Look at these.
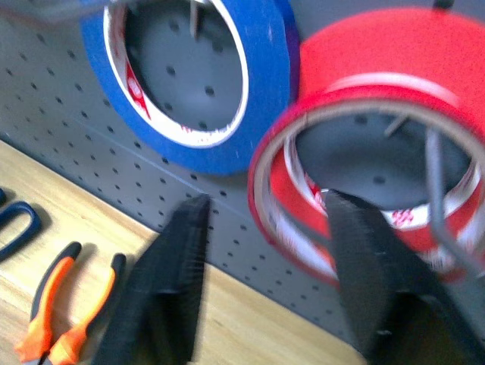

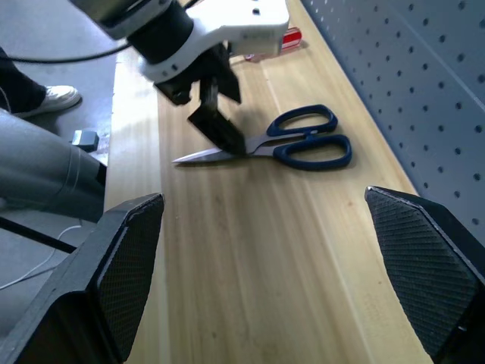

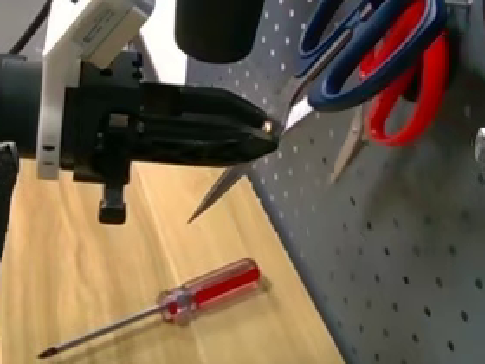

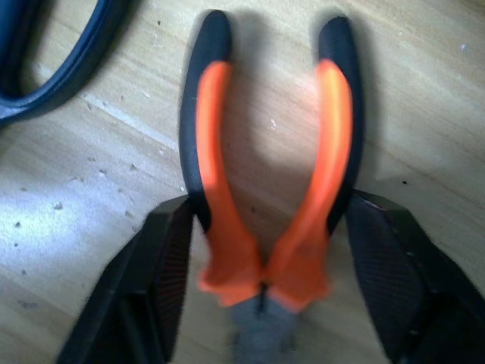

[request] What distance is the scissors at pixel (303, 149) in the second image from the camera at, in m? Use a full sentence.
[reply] The picture puts the scissors at pixel (303, 149) in the second image at a depth of 0.302 m.
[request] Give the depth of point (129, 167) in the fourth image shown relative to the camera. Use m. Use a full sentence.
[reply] The distance from the camera to point (129, 167) in the fourth image shown is 0.111 m.
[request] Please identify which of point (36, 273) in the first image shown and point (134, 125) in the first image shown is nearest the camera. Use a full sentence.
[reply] When point (36, 273) in the first image shown and point (134, 125) in the first image shown are compared by distance to the camera, the closer is point (134, 125) in the first image shown.
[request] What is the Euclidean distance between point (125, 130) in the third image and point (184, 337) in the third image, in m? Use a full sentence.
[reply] A straight line from point (125, 130) in the third image to point (184, 337) in the third image would be 0.215 m long.
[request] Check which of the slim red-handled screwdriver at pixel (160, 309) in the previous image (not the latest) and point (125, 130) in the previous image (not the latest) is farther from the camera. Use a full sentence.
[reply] Comparing the slim red-handled screwdriver at pixel (160, 309) in the previous image (not the latest) with point (125, 130) in the previous image (not the latest), the object at greater depth is the slim red-handled screwdriver at pixel (160, 309) in the previous image (not the latest).
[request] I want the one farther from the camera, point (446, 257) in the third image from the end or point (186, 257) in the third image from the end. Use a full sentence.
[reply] Depth comparison of point (446, 257) in the third image from the end and point (186, 257) in the third image from the end: the farther is point (186, 257) in the third image from the end.
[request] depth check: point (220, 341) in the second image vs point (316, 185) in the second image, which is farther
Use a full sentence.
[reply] Of point (220, 341) in the second image and point (316, 185) in the second image, the camera is farther from point (316, 185) in the second image.
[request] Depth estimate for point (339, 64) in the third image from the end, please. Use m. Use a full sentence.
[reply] The camera depth at point (339, 64) in the third image from the end is 0.409 m.
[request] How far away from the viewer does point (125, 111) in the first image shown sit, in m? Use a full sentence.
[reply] Point (125, 111) in the first image shown is at a depth of 0.196 m.
